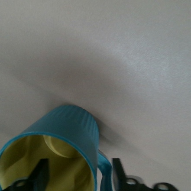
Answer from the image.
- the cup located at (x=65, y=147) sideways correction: left: 0.9 in
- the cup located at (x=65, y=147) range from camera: 8.4 in
